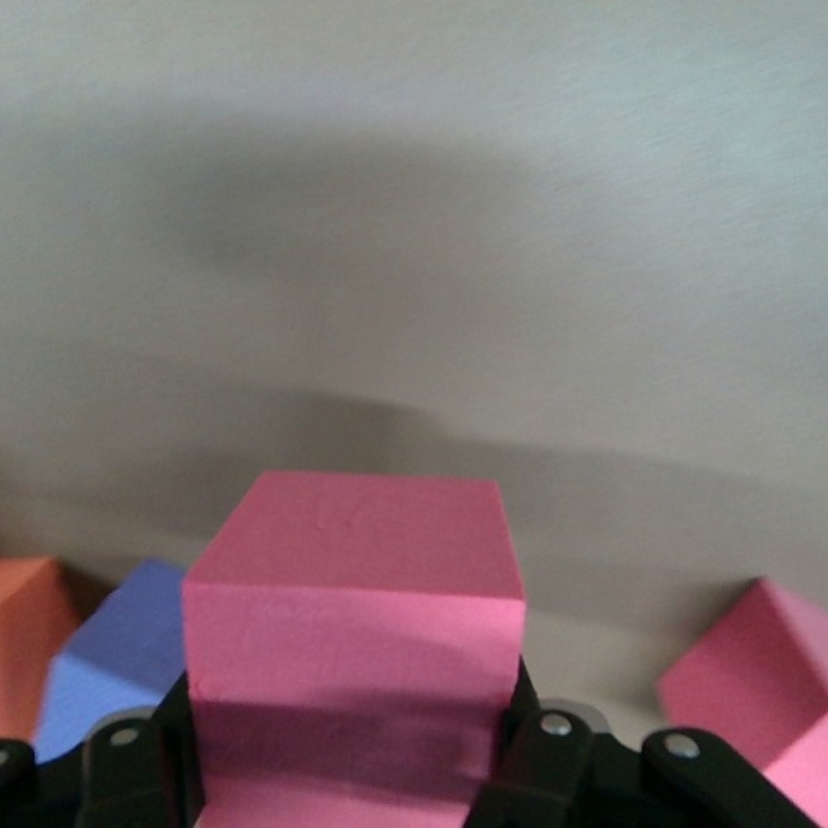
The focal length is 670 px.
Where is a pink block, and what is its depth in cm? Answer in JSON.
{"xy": [356, 599], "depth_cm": 11.3}
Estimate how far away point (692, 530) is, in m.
0.230
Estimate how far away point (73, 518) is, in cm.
26.4
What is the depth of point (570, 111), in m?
0.189
